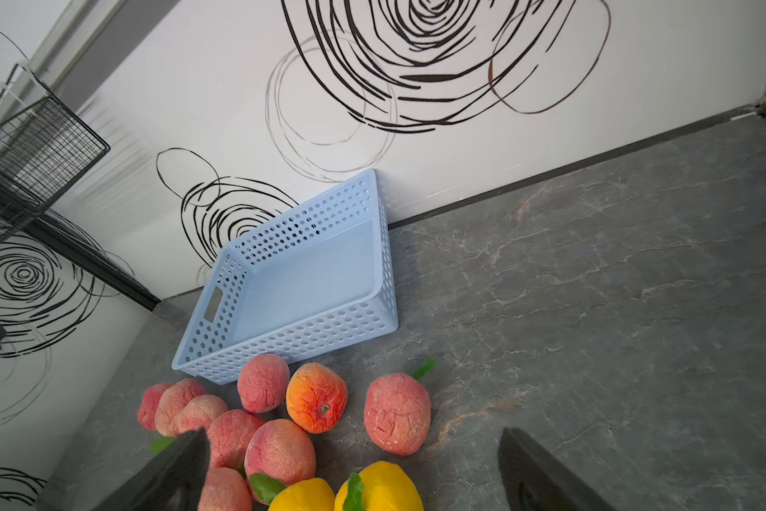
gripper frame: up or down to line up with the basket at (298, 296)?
Down.
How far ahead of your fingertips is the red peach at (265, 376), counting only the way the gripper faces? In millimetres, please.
213 mm.
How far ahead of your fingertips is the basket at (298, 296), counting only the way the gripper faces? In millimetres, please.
383 mm.
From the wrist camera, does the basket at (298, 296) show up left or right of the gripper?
Left.
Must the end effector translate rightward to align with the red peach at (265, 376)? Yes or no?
No.
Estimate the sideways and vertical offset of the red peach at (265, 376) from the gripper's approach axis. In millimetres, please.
Left 110 mm / down 185 mm.
